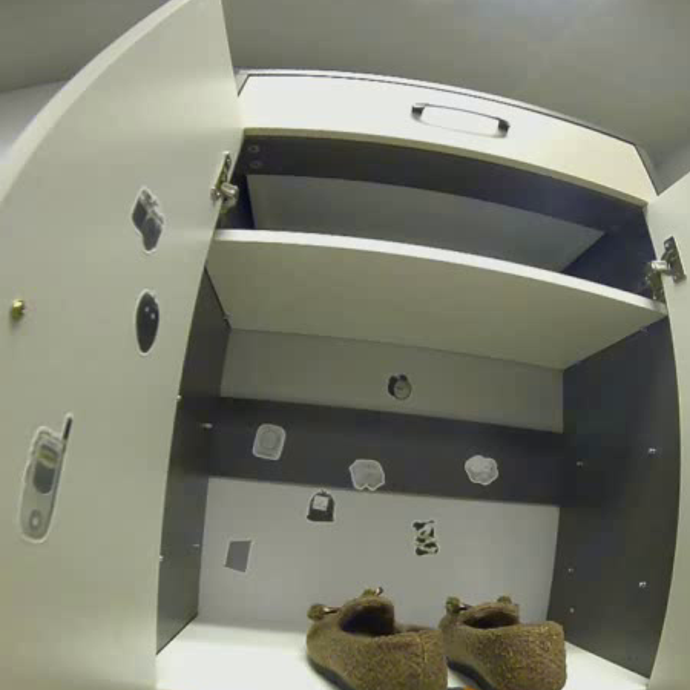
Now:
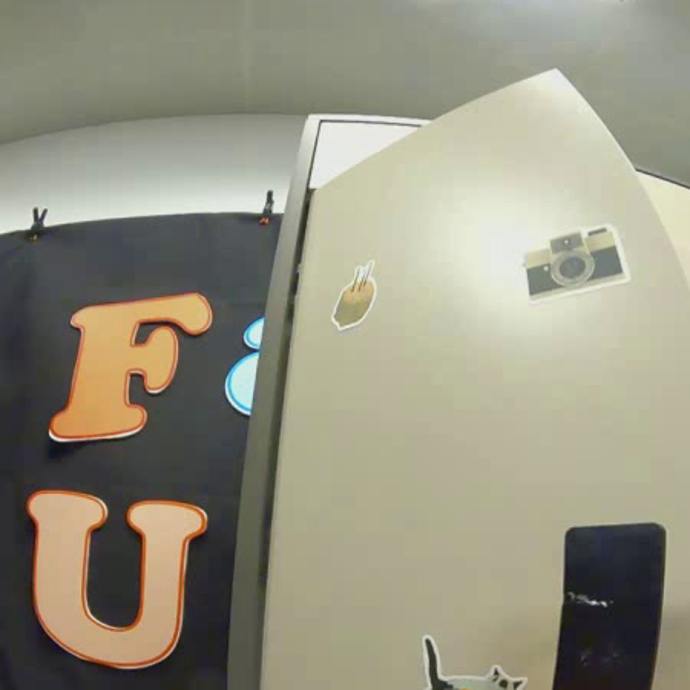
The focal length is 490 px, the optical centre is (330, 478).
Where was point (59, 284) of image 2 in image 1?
hidden
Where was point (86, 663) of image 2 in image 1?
hidden
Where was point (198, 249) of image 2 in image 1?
hidden
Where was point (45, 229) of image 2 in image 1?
hidden
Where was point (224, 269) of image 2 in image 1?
hidden
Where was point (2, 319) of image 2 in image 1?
out of view
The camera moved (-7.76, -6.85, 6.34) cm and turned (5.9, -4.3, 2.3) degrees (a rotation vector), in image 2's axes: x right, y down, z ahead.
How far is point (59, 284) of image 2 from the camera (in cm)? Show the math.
Same point in image 1: hidden, so can't triangulate
Estimated depth: about 79.7 cm
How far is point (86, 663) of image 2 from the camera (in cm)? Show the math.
Same point in image 1: hidden, so can't triangulate
Estimated depth: about 66.2 cm
